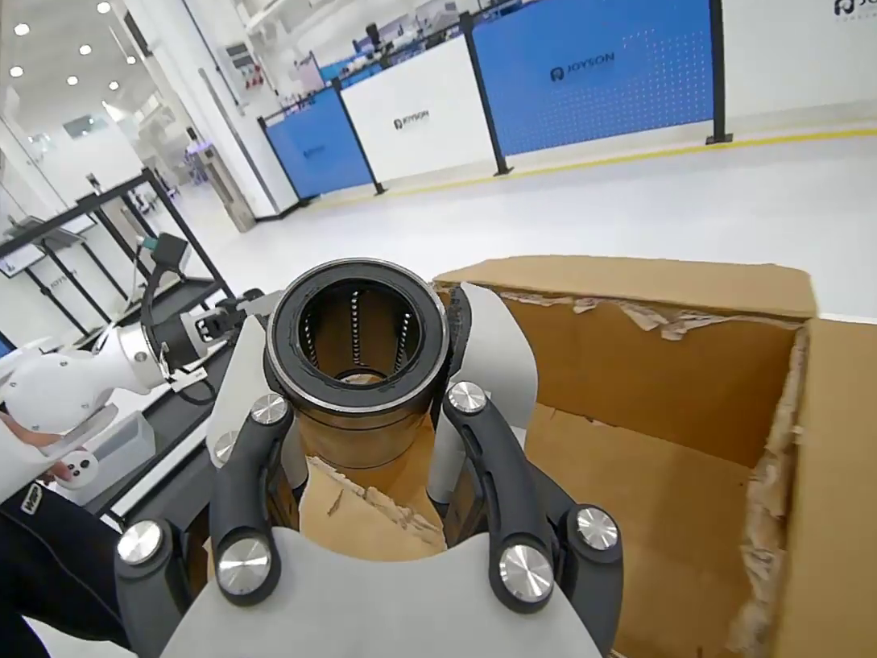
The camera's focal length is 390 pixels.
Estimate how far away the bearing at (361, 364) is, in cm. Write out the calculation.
Actual size ≈ 4.7 cm
Edges: (269, 322), (432, 396)
Size in pixels = √((432 − 269)² + (396 − 322)²) = 179 px
Distance from the camera = focal length × actual size ÷ size in pixels = 390 × 4.7 ÷ 179 = 10.2 cm
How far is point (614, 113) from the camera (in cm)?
244.0
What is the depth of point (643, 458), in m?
0.341
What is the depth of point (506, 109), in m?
2.827
